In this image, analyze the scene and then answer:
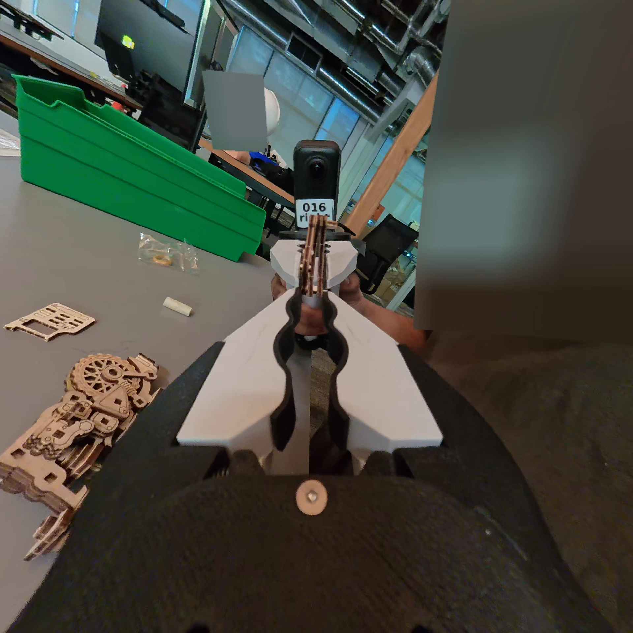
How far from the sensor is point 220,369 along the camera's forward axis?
83 millimetres

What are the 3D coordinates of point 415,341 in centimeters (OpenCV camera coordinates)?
(13.2, 3.3, 35.2)

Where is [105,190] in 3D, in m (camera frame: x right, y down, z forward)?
(-0.269, -0.161, 0.338)

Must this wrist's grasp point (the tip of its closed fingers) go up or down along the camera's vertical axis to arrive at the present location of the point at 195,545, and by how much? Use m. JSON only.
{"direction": "down", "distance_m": 0.052}

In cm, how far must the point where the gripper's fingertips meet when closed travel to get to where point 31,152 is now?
38.8

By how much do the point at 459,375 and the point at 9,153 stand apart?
58.8cm

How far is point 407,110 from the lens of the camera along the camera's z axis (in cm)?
395.8

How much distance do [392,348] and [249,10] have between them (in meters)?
6.838

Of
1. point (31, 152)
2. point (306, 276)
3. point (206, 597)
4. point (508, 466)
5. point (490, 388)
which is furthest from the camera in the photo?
point (31, 152)

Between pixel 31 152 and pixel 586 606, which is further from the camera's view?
pixel 31 152

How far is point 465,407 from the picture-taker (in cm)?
7.2

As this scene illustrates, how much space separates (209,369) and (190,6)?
24.317 feet

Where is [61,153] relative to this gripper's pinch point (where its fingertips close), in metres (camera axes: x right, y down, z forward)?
(-0.291, -0.172, 0.151)

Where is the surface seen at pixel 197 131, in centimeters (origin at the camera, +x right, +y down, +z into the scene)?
(-47.2, -73.4, 105.5)

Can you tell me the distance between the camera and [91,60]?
4.034 meters

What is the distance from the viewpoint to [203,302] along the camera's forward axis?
305mm

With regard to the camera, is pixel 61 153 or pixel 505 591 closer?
pixel 505 591

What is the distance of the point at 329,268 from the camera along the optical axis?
0.523ft

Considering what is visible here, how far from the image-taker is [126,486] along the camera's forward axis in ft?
0.181

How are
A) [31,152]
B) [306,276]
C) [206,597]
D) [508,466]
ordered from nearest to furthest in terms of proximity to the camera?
[206,597], [508,466], [306,276], [31,152]

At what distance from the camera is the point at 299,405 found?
0.822ft

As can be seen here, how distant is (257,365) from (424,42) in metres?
4.275

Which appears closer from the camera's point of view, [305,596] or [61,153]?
[305,596]

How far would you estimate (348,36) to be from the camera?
381.4 centimetres

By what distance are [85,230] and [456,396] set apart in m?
0.388

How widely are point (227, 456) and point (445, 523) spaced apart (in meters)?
0.046

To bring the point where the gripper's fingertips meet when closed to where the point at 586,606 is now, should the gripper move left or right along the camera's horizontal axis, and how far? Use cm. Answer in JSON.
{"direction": "right", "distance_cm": 4.2}
